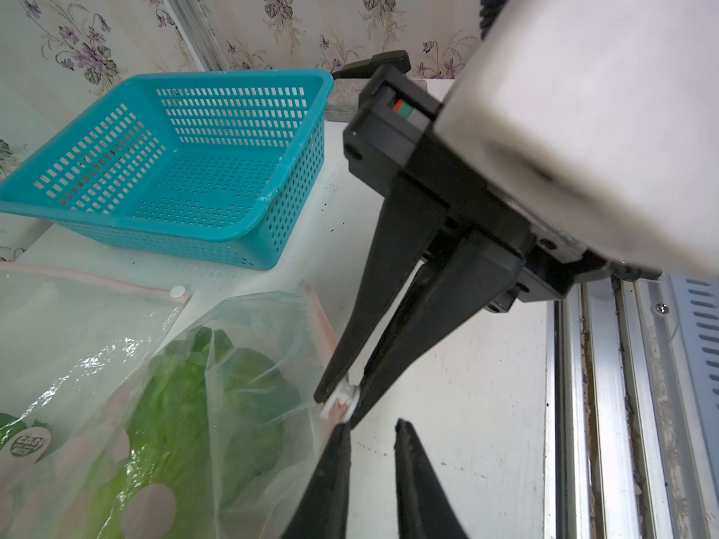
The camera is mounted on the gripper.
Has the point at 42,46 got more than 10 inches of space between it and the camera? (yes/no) yes
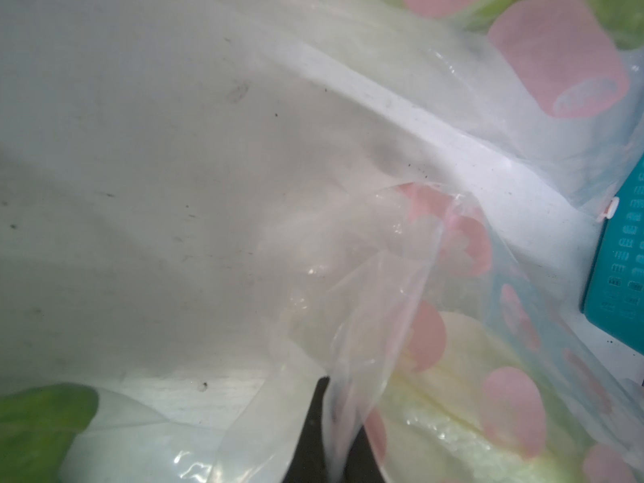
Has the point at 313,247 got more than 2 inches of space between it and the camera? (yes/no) yes
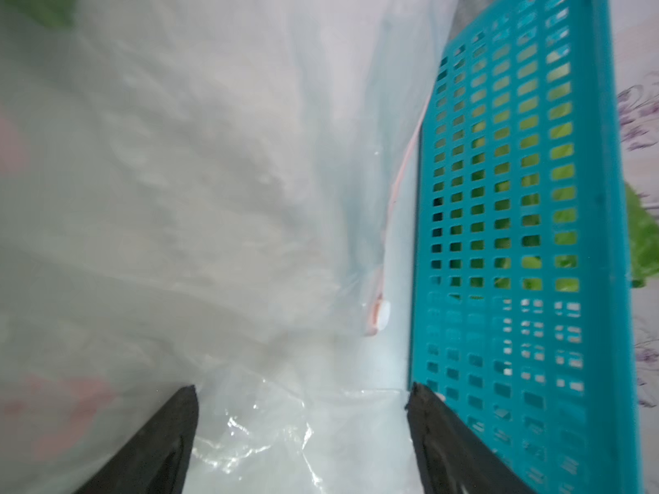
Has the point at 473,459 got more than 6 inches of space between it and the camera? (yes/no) no
